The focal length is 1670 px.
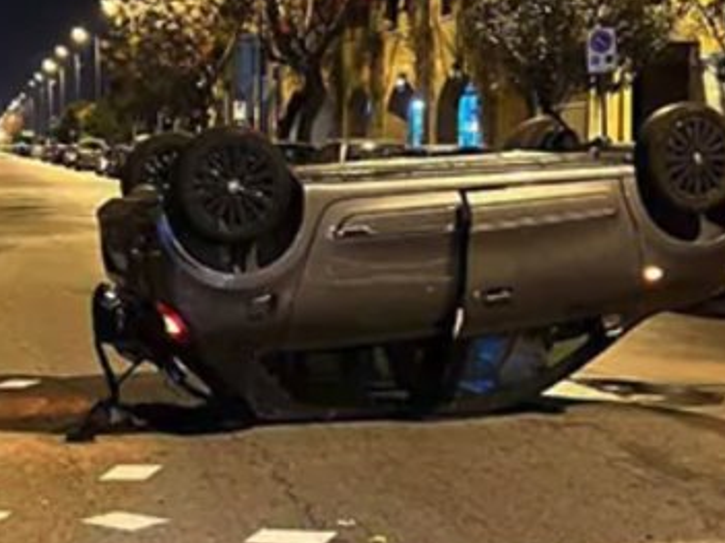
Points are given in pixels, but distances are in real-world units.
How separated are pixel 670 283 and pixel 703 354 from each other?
3.80 m

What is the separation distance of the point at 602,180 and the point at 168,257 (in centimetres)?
260

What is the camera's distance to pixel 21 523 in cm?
764

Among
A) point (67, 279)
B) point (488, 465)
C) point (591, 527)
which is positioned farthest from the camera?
point (67, 279)

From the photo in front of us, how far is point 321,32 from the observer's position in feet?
129

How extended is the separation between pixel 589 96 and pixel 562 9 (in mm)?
4069

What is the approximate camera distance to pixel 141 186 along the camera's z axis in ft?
38.2

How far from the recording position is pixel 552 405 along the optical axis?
1067 cm

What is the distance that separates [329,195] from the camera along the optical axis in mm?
9518

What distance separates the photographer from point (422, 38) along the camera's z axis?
145ft

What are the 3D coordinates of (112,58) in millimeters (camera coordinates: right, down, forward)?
(-10498, -8934, 70268)

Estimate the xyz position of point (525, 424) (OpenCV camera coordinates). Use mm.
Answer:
(975, 914, 10020)

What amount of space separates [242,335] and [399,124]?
128 ft

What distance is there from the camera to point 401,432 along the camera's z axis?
382 inches

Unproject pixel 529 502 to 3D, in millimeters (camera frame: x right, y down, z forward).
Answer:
(794, 1099, 7951)

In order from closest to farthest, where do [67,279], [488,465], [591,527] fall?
[591,527]
[488,465]
[67,279]

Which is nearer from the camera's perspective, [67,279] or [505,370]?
[505,370]

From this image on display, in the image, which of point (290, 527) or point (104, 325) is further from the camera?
point (104, 325)

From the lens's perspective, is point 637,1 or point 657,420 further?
point 637,1

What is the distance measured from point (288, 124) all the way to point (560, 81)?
13.9 metres

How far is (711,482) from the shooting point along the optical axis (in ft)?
27.6

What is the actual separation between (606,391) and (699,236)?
1768mm

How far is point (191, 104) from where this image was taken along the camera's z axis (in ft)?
217
